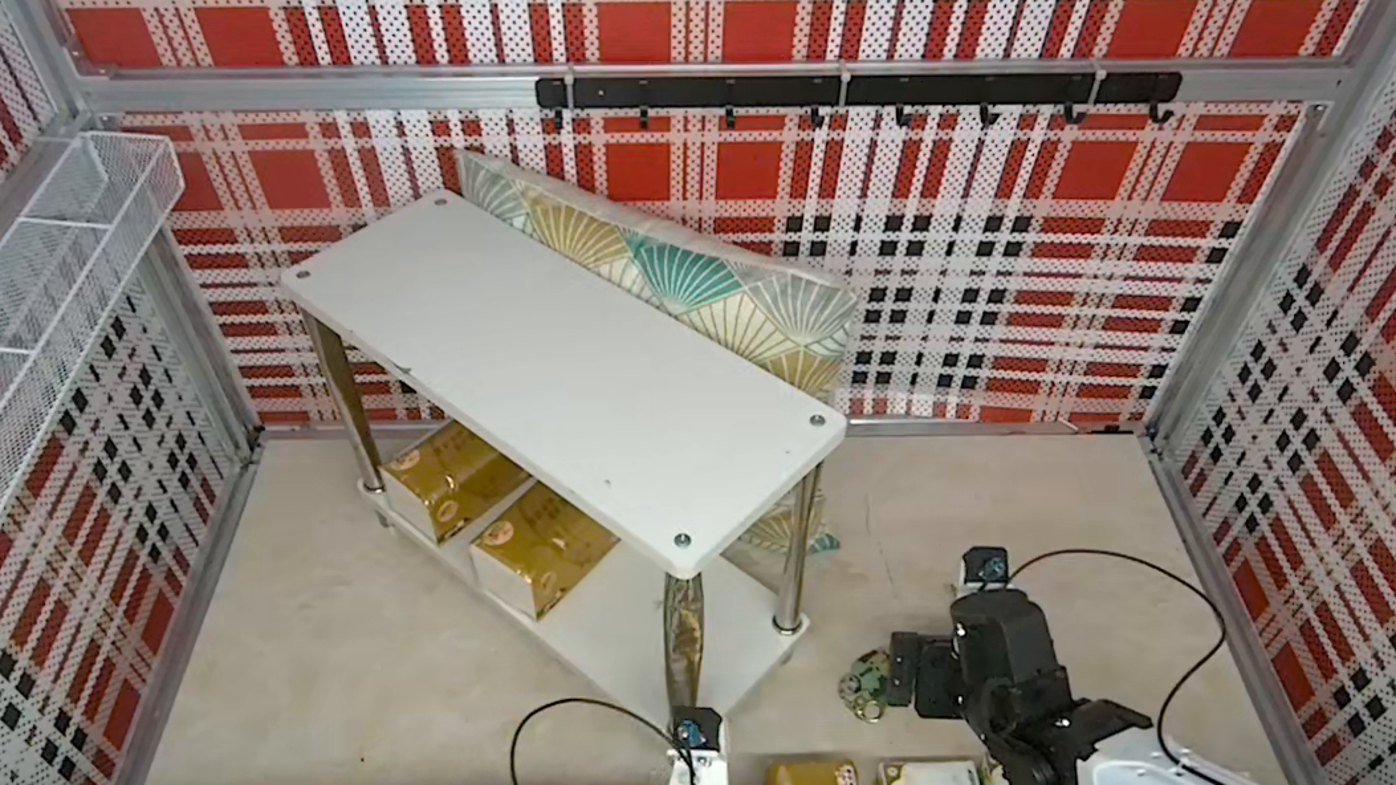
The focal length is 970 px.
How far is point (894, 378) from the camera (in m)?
1.261
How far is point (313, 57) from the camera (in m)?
0.906
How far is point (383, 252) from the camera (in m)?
0.909
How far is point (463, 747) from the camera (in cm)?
97.0
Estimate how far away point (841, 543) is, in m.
1.115
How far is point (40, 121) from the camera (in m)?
0.891
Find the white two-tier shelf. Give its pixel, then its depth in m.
(617, 487), 0.717 m
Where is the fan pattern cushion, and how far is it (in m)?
(801, 333), 0.811 m
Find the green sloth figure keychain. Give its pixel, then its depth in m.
(866, 688), 0.981 m
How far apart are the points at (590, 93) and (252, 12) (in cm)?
31.0
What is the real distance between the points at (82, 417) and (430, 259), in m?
0.381
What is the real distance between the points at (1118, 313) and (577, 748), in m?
0.808
